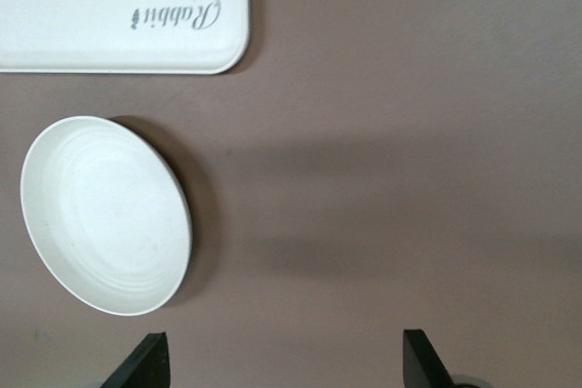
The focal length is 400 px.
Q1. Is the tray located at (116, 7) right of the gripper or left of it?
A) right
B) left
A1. B

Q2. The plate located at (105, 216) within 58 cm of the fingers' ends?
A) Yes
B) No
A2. A

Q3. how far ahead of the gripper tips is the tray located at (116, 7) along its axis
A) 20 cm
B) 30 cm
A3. A

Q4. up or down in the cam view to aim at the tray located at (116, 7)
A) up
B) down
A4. A

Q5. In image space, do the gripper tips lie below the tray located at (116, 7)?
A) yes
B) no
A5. A

